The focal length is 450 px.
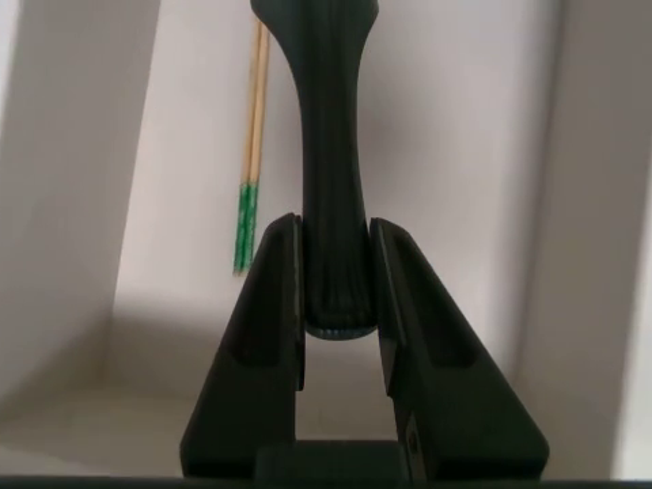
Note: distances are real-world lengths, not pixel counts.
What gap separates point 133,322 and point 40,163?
151 mm

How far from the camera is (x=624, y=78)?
0.785 feet

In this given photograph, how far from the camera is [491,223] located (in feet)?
1.15

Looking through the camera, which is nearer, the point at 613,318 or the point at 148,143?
the point at 613,318

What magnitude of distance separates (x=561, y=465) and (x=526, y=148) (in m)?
0.22

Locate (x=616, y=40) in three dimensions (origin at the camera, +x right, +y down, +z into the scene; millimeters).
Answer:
(159, -113, 252)

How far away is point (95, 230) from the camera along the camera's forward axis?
329mm

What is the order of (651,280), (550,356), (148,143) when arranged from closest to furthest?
(651,280) → (550,356) → (148,143)

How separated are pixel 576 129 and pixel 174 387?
0.34 metres

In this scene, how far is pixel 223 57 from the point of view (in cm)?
37.4

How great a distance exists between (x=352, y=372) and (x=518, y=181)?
19.5 centimetres

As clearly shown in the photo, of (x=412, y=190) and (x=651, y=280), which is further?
(x=412, y=190)

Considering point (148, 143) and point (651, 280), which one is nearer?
point (651, 280)

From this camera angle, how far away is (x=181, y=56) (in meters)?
0.37

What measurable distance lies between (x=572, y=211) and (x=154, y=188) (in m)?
0.31

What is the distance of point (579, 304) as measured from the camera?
0.836 ft

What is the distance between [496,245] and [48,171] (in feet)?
1.04

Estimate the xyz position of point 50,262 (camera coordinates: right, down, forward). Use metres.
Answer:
(-0.183, 0.012, 0.286)

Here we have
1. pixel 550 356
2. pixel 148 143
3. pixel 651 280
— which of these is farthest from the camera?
pixel 148 143

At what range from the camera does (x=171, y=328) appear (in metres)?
0.36

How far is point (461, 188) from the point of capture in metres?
0.35

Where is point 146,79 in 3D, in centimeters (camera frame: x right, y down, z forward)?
(-15.2, -13.9, 36.7)

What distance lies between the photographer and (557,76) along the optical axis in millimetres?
337
